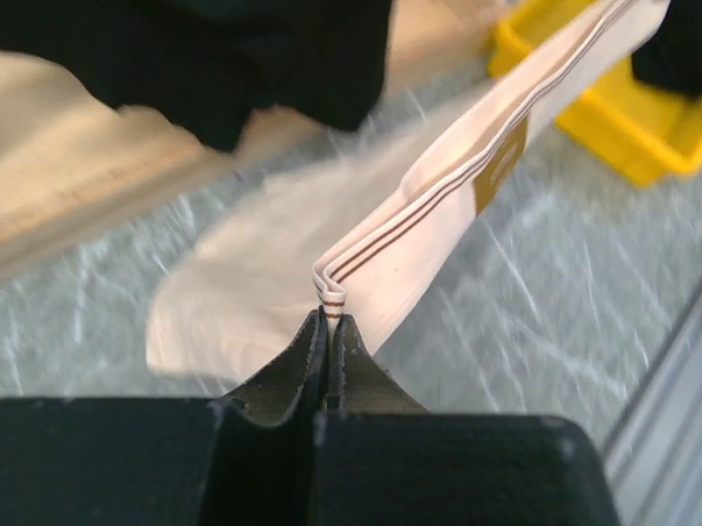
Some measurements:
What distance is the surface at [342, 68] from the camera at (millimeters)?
approximately 288 mm
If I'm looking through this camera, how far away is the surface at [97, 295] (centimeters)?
approximately 36.0 cm
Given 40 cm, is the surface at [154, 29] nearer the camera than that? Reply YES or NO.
YES
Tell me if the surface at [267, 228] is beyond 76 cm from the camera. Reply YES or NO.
NO
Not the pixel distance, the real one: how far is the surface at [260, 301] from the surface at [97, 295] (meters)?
approximately 0.129 m
